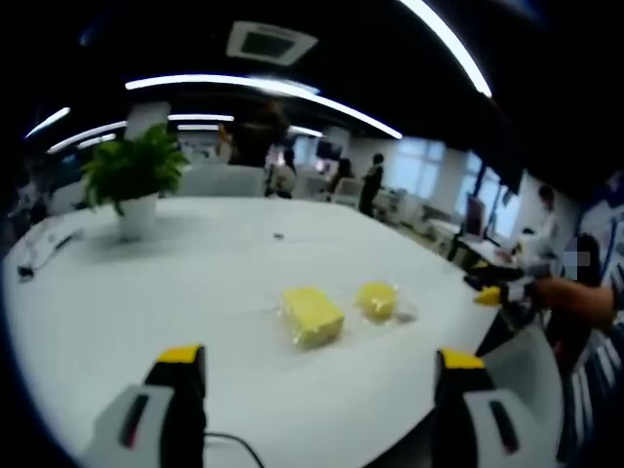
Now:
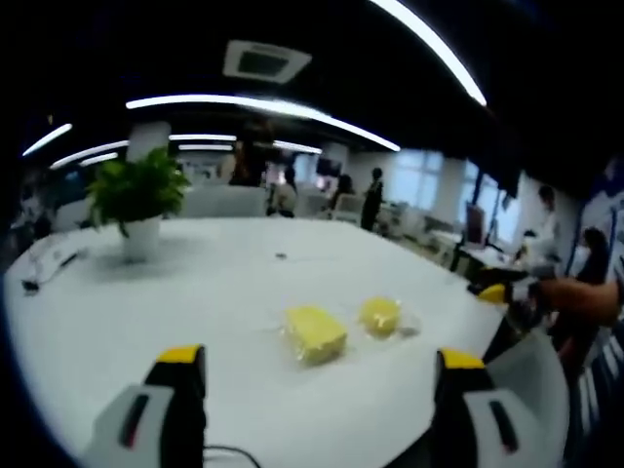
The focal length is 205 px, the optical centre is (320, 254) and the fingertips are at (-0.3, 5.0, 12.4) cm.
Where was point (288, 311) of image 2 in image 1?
[285, 293]
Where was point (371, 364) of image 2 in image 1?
[368, 348]
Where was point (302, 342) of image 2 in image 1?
[299, 325]
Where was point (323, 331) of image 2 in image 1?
[320, 314]
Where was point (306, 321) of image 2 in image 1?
[304, 303]
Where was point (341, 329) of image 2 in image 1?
[339, 312]
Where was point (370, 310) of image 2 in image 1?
[368, 294]
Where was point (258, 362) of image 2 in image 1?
[254, 344]
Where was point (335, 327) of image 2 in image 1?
[333, 310]
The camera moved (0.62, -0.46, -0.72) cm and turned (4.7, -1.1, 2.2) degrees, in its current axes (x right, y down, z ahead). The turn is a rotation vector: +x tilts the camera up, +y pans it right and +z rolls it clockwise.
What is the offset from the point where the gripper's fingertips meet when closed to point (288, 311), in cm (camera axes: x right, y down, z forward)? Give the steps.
Match in image 1: (285, 293)
Lens distortion: small
Without the rotation = (285, 293) rotated by (-4.7, 1.1, -2.2) degrees = (290, 312)
Shift in x = 290 - 288 = 2 px, too small to triangulate
Estimated depth ≈ 32.2 cm
Right of the camera ≈ -5.2 cm
Down from the camera ≈ 9.2 cm
Offset = (right, down, depth) - fingertips = (-5.2, 9.2, 32.2) - (-0.3, 5.0, 12.4) = (-4.9, 4.2, 19.8) cm
If I closed now, would that point be between the fingertips? no
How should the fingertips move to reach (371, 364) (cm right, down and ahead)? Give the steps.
Match in image 1: (368, 348)
Lens distortion: too large to triangulate
Estimated depth ≈ 28.6 cm
Right of the camera ≈ 8.2 cm
Down from the camera ≈ 17.5 cm
Offset = (right, down, depth) - fingertips = (8.2, 17.5, 28.6) - (-0.3, 5.0, 12.4) = (8.5, 12.5, 16.2) cm
If I closed now, would that point be between the fingertips? no
